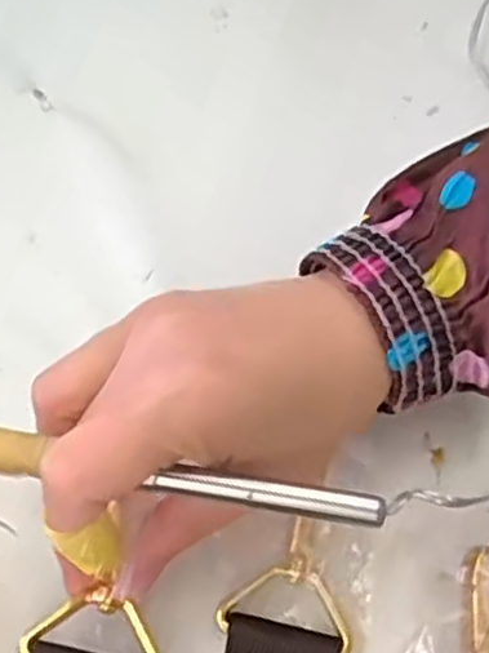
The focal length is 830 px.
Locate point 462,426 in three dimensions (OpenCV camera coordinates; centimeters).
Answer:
(7.9, 3.6, 30.5)

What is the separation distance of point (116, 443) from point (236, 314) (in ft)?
0.179

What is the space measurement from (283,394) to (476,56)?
244mm

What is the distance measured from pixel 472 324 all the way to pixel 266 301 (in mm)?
66

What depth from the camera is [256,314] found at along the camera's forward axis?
25.7 cm

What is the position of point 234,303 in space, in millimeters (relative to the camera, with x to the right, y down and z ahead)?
(-3, -7, 261)

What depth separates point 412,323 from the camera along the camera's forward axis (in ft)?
0.858

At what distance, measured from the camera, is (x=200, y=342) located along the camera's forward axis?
0.239m

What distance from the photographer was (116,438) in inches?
8.96

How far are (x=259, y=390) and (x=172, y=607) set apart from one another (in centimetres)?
8.9

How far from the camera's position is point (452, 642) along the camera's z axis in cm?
25.3

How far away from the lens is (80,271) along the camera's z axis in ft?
1.162

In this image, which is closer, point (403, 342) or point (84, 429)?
point (84, 429)

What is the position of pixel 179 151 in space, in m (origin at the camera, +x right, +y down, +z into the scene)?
(-0.031, -0.085, 0.397)

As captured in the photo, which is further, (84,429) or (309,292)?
(309,292)

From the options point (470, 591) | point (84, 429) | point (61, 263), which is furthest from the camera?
point (61, 263)

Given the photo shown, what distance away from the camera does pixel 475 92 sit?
0.390m

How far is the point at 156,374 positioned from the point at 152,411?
1.0cm

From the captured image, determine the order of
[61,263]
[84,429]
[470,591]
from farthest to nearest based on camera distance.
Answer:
[61,263] → [470,591] → [84,429]

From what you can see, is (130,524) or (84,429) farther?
(130,524)

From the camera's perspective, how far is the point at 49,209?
36.9cm

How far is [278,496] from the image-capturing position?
0.795ft

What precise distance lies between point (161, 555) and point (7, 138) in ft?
0.729
